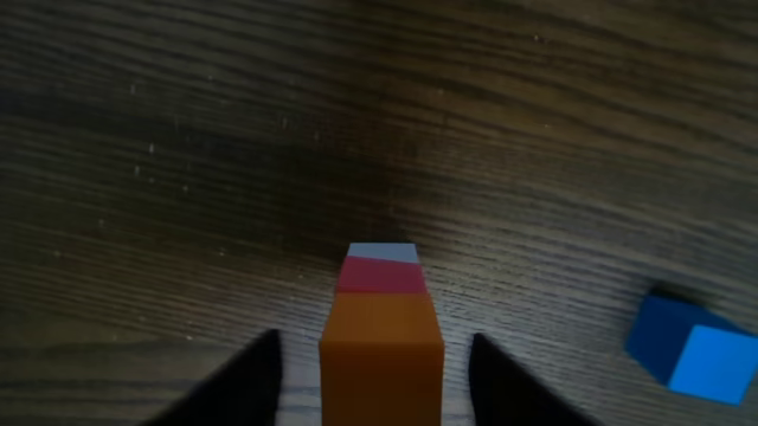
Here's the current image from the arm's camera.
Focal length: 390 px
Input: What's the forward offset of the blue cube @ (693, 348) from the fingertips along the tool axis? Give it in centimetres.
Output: It's 3.4 centimetres.
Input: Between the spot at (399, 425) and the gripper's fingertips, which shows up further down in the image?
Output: In the image, the spot at (399, 425) appears further down.
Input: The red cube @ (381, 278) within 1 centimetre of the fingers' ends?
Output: no
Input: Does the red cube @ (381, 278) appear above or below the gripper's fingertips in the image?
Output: In the image, the red cube @ (381, 278) is above the gripper's fingertips.
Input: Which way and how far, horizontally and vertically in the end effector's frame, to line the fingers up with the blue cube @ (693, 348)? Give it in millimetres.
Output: Move the gripper 110 millimetres right and 26 millimetres down.
